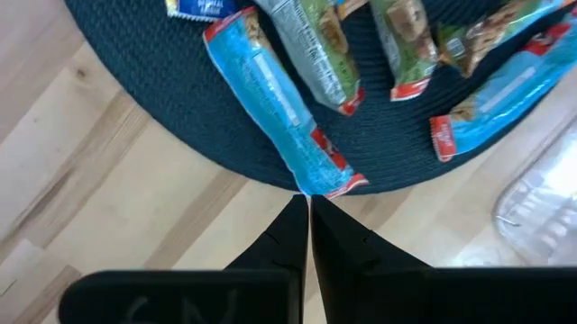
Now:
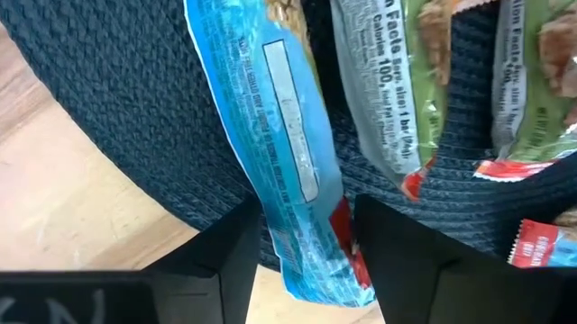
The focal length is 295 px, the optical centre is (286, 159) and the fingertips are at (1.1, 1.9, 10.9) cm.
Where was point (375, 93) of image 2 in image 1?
[312, 67]
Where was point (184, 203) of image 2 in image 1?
[232, 160]
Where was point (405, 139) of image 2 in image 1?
[333, 84]
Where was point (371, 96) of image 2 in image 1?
[311, 69]
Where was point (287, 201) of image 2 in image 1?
[286, 128]
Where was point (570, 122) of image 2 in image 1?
[417, 53]
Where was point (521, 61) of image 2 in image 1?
[388, 30]
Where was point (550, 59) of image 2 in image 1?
[397, 25]
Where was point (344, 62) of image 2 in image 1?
[294, 56]
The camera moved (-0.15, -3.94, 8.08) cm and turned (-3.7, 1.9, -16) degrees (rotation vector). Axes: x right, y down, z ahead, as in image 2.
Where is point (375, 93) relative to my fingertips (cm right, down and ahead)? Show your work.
In image 1: (312, 67)
Lens distortion: small
Corrected for the turn = (312, 67) rotated by (3.7, -1.9, 16) degrees = (330, 56)
Shift in x = 330 - 375 = -45 px
Pixels from centre = 330 - 286 = 44 px
Depth = (focal length · move right - pixels from centre · move ahead) / shift = (295 · (-0.15) - 44 · 8.08) / (-45) = (-44.25 - 355.52) / (-45) = -399.77 / (-45) = 8.9 cm
Right of the camera = (x - centre x) · depth / focal length = (375 - 286) · 8.9 / 295 = 2.7 cm
Down from the camera = (y - centre y) · depth / focal length = (93 - 159) · 8.9 / 295 = -2.0 cm
Offset = (right, down, depth) - fingertips = (2.7, -2.0, 8.9) - (1.1, 1.9, 10.9) = (1.6, -3.9, -2.0) cm
Between the fingers? no
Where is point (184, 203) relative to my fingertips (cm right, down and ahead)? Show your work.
In image 1: (232, 160)
Lens distortion: small
Corrected for the turn = (232, 160) rotated by (3.7, -1.9, 16) degrees = (226, 125)
Shift in y = 125 - 203 = -78 px
Pixels from centre = 125 - 159 = -34 px
Depth = (focal length · move down - pixels from centre · move ahead) / shift = (295 · (-3.94) - (-34) · 8.08) / (-78) = (-1162.3 - (-274.72)) / (-78) = -887.58 / (-78) = 11.4 cm
Right of the camera = (x - centre x) · depth / focal length = (184 - 286) · 11.4 / 295 = -3.9 cm
Down from the camera = (y - centre y) · depth / focal length = (203 - 159) · 11.4 / 295 = 1.7 cm
Offset = (right, down, depth) - fingertips = (-3.9, 1.7, 11.4) - (1.1, 1.9, 10.9) = (-5.0, -0.2, 0.5) cm
Between the fingers? maybe
